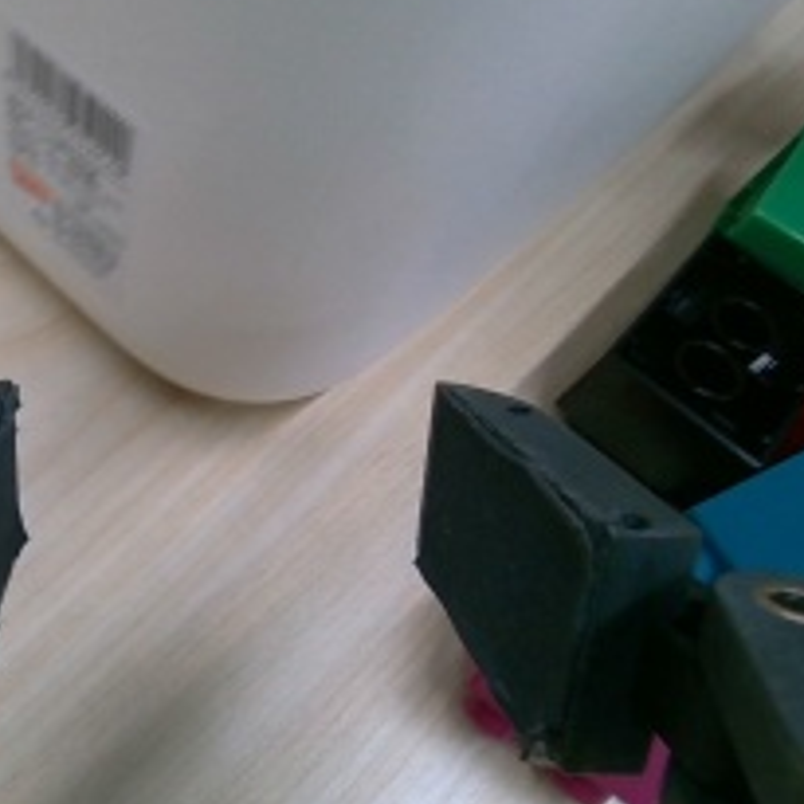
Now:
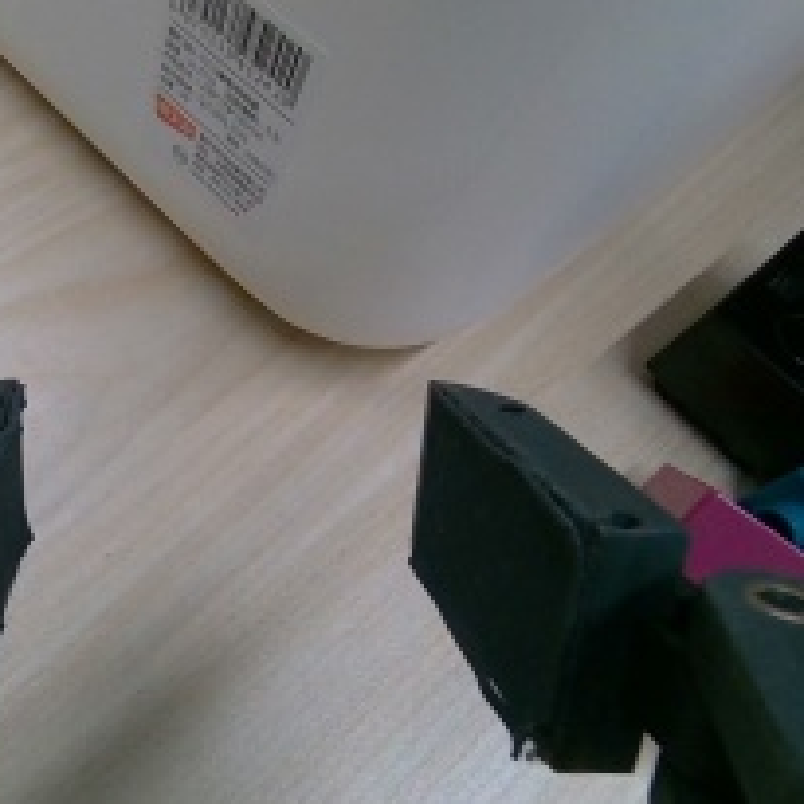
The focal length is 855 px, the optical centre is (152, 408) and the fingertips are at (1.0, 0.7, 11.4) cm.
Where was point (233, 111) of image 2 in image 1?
[77, 178]
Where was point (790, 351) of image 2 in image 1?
[691, 381]
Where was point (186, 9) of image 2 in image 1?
[19, 80]
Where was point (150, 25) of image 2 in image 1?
out of view
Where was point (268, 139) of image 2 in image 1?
[111, 206]
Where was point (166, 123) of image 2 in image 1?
[22, 187]
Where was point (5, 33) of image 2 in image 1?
out of view
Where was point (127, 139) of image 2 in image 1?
out of view
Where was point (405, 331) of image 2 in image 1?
[290, 384]
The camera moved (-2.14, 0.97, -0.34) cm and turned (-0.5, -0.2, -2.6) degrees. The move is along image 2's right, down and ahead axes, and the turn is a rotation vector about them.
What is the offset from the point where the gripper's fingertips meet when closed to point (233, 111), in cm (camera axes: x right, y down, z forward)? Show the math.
Match in image 1: (77, 178)
Lens distortion: small
With the camera's turn undone = (77, 178) rotated by (0.5, 0.2, 2.6) degrees = (91, 167)
Disparity in x = 91 - 233 = -142 px
Pixels from centre = 91 - 152 = -61 px
Depth = (focal length * move right - pixels from centre * move ahead) / disparity = (855 * (-2.14) - (-61) * (-0.34)) / (-142) = (-1829.7 - 20.74) / (-142) = -1850.44 / (-142) = 13.0 cm
Right of the camera = (x - centre x) * depth / focal length = (233 - 152) * 13.0 / 855 = 1.2 cm
Down from the camera = (y - centre y) * depth / focal length = (111 - 408) * 13.0 / 855 = -4.5 cm
From the fingertips = (right, down, depth) - fingertips = (1.2, -4.5, 13.0) - (1.0, 0.7, 11.4) = (0.2, -5.2, 1.6) cm
Between the fingers? no
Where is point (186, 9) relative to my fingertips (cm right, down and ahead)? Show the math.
Match in image 1: (19, 80)
Lens distortion: small
With the camera's turn undone = (19, 80) rotated by (0.5, 0.2, 2.6) degrees = (37, 66)
Disparity in x = 37 - 186 = -149 px
Pixels from centre = 37 - 152 = -115 px
Depth = (focal length * move right - pixels from centre * move ahead) / disparity = (855 * (-2.14) - (-115) * (-0.34)) / (-149) = (-1829.7 - 39.1) / (-149) = -1868.8 / (-149) = 12.5 cm
Right of the camera = (x - centre x) * depth / focal length = (186 - 152) * 12.5 / 855 = 0.5 cm
Down from the camera = (y - centre y) * depth / focal length = (9 - 408) * 12.5 / 855 = -5.8 cm
From the fingertips = (right, down, depth) - fingertips = (0.5, -5.8, 12.5) - (1.0, 0.7, 11.4) = (-0.5, -6.5, 1.1) cm
Between the fingers? no
